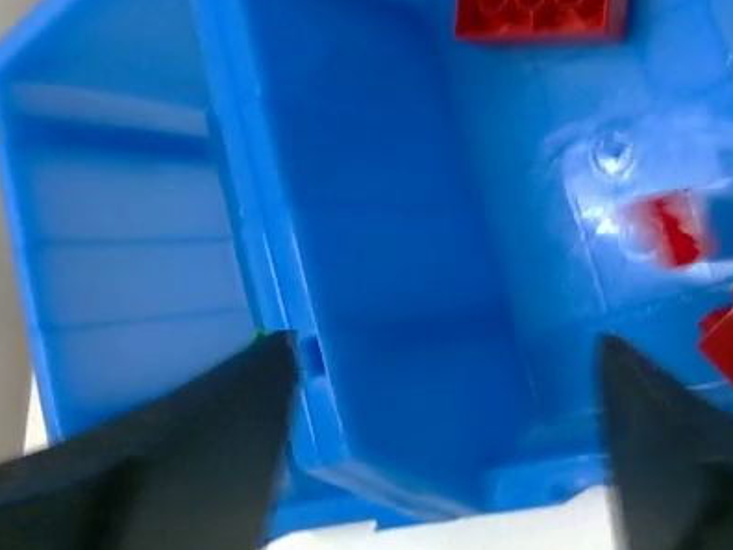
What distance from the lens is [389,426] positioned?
22.6 centimetres

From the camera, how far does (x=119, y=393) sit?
335mm

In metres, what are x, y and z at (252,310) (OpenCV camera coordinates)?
(-0.059, 0.018, 0.396)

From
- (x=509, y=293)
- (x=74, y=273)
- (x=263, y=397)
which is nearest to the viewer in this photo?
(x=263, y=397)

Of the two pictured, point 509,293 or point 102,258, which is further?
point 102,258

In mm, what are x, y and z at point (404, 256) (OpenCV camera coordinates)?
(14, -7, 256)

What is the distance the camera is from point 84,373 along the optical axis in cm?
32.7

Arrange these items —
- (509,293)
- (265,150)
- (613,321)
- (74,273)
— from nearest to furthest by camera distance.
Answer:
1. (265,150)
2. (613,321)
3. (509,293)
4. (74,273)

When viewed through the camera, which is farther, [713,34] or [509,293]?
[509,293]

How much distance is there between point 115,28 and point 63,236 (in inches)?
3.63

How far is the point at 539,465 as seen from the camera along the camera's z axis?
23.5 centimetres

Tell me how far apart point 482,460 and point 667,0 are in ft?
0.585

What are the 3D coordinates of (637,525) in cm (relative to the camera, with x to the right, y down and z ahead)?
(4.2, 3.9, 10.8)

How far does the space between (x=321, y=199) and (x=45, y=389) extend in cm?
15.9

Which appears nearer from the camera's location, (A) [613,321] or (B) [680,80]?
(B) [680,80]

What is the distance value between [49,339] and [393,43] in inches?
7.35

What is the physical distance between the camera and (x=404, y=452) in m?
0.227

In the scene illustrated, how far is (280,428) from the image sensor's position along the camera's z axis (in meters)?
0.141

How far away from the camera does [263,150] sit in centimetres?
23.0

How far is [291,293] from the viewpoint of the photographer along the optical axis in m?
0.224

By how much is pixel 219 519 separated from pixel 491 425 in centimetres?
16.7

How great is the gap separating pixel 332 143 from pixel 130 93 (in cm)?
17.1

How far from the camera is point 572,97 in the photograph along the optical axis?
275 millimetres
